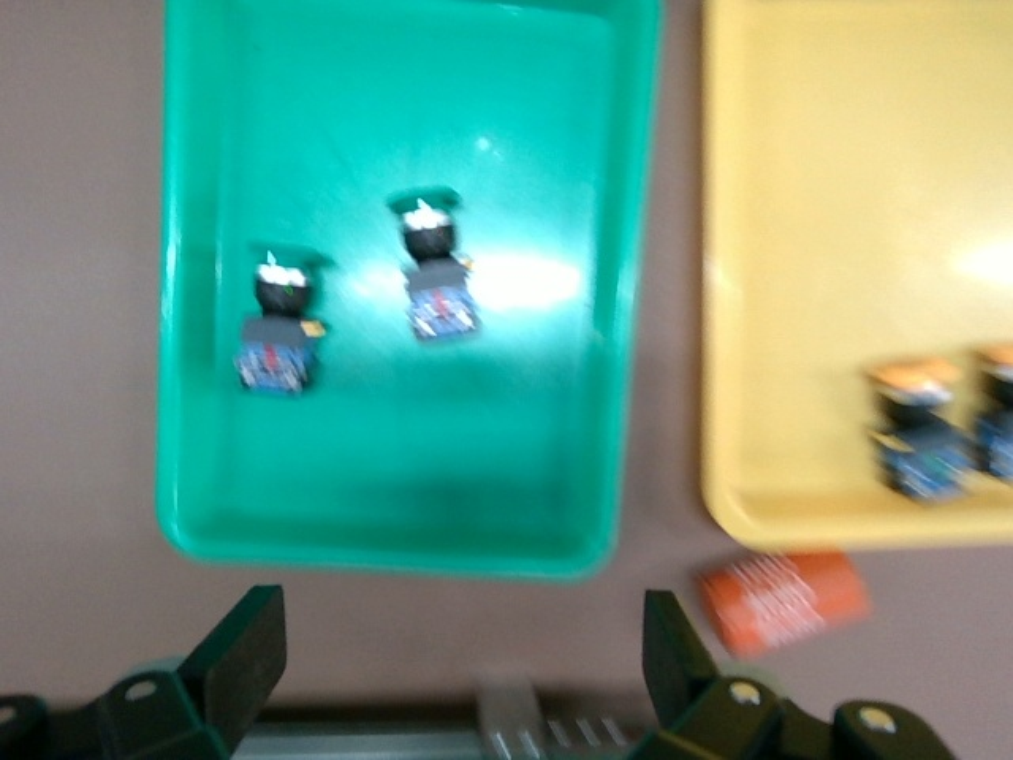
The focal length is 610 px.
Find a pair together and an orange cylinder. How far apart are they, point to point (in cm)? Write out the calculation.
Pair together: at (920, 429), depth ≈ 35.3 cm
Orange cylinder: at (782, 600), depth ≈ 34.4 cm
Gap across the image ≈ 12.8 cm
Depth gap = 35.3 − 34.4 = 0.9 cm
Straight-line distance = √(gap across the image² + depth gap²) = √(12.8² + 0.9²) = 12.8 cm
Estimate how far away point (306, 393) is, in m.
0.352
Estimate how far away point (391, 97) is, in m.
0.336
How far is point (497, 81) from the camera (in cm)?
33.8
